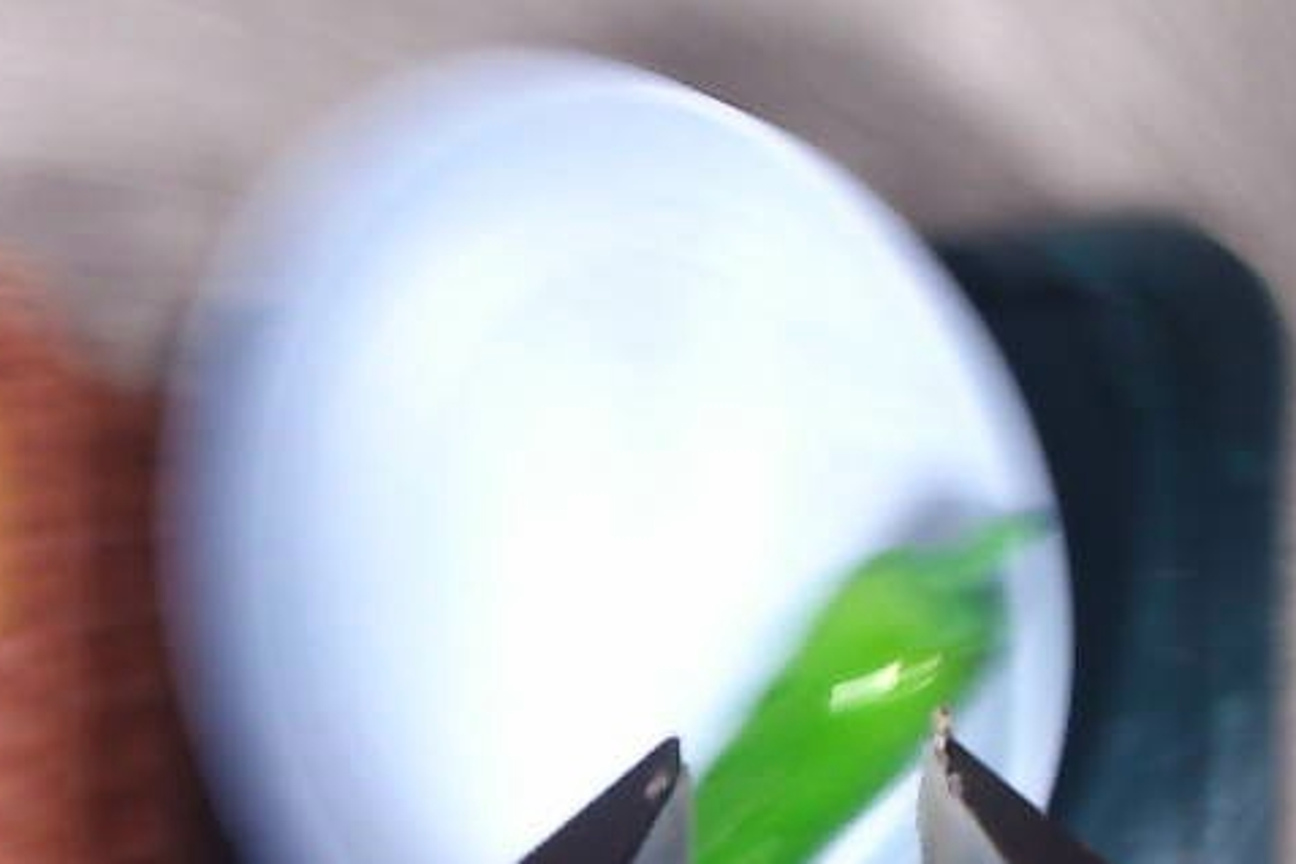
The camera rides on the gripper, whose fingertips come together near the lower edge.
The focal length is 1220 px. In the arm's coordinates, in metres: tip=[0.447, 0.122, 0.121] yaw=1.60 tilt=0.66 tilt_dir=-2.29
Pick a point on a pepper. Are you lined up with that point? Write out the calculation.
Pepper: pixel (854, 718)
Spot straight below the gripper: (1100, 739)
Offset right in the picture ≈ -0.033 m
Offset up in the picture ≈ 0.004 m
Picture right, in the arm's axes = (cos(yaw), sin(yaw)) = (cos(1.60), sin(1.60)) = (-0.029, 1.000)
Picture up, in the arm's axes = (-sin(yaw), cos(yaw)) = (-1.000, -0.029)
Move = offset right * picture right + offset up * picture up = -0.033 * (-0.029, 1.000) + 0.004 * (-1.000, -0.029) = (-0.003, -0.033) m
New position = tip + move = (0.447, 0.122) + (-0.003, -0.033) = (0.444, 0.089) m
Distance to move = sqrt((-0.003)^2 + (-0.033)^2) = 0.033 m
Lined up (within 0.02 m)? 0.033 >= 0.02, so no
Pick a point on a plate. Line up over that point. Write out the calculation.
Plate: pixel (514, 482)
Spot straight below the gripper: (1100, 739)
Offset right in the picture ≈ -0.128 m
Offset up in the picture ≈ 0.049 m
Picture right, in the arm's axes = (cos(yaw), sin(yaw)) = (cos(1.60), sin(1.60)) = (-0.029, 1.000)
Picture up, in the arm's axes = (-sin(yaw), cos(yaw)) = (-1.000, -0.029)
Move = offset right * picture right + offset up * picture up = -0.128 * (-0.029, 1.000) + 0.049 * (-1.000, -0.029) = (-0.045, -0.129) m
New position = tip + move = (0.447, 0.122) + (-0.045, -0.129) = (0.402, -0.007) m
Distance to move = sqrt((-0.045)^2 + (-0.129)^2) = 0.137 m
Lined up before moving (within 0.02 m)? 0.137 >= 0.02, so no
